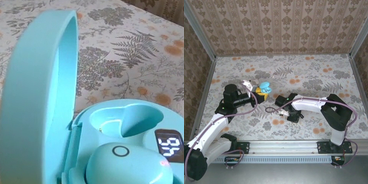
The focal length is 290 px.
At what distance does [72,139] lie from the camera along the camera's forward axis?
87mm

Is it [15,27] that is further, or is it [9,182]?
[15,27]

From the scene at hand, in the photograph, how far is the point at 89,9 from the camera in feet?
2.355

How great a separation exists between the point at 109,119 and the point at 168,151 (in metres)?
0.027

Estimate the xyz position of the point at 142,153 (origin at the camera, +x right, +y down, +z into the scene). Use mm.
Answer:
(12, 15, 69)

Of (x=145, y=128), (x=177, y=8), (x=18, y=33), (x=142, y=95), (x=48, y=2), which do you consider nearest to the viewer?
(x=145, y=128)

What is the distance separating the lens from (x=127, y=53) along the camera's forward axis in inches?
23.20

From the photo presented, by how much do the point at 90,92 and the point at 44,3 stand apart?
12.88 inches

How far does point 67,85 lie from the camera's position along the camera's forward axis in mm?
101

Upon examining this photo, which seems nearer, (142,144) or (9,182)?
(9,182)

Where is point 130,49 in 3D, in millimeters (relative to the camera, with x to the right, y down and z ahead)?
(80, -88, 598)

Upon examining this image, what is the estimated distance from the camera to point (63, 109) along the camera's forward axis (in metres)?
0.096

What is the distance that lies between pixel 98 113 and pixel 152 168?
37mm

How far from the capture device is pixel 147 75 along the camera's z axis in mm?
539

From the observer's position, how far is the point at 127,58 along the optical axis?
0.574 meters

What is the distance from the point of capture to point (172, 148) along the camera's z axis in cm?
8.1

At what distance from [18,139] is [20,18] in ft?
2.018

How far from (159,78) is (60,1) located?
0.343 m

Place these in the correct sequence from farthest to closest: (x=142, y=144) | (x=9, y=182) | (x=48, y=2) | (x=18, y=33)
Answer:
(x=48, y=2) > (x=18, y=33) > (x=142, y=144) > (x=9, y=182)

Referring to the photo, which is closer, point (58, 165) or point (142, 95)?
point (58, 165)

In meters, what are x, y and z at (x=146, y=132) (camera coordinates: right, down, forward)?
(0.017, 0.012, 0.087)

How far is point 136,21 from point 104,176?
0.674 metres

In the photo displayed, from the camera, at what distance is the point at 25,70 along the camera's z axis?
0.055 meters
